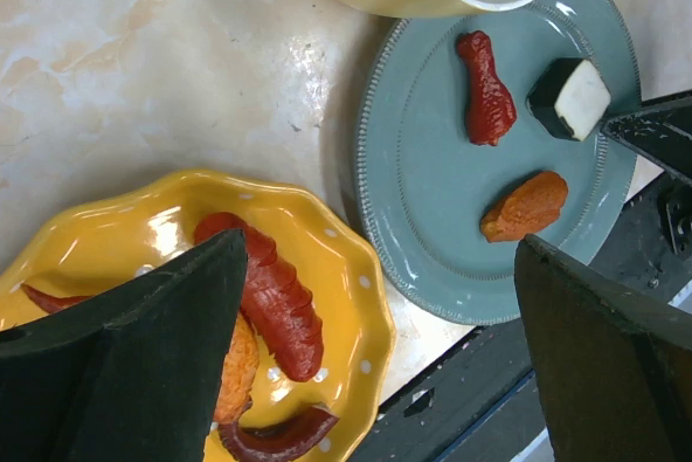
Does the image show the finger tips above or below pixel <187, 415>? In the image, the finger tips are above pixel <187, 415>.
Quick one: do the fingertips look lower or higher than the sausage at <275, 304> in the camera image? In the camera image, the fingertips appear higher than the sausage at <275, 304>.
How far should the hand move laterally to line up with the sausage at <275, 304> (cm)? 4 cm left, approximately.
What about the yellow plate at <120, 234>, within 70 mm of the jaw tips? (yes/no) no
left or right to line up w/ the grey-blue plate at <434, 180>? Right, judging by the image.
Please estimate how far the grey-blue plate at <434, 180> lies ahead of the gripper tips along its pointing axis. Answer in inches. Estimated 4 in.
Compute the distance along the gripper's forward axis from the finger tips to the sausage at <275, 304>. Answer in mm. Looks like 19 mm.
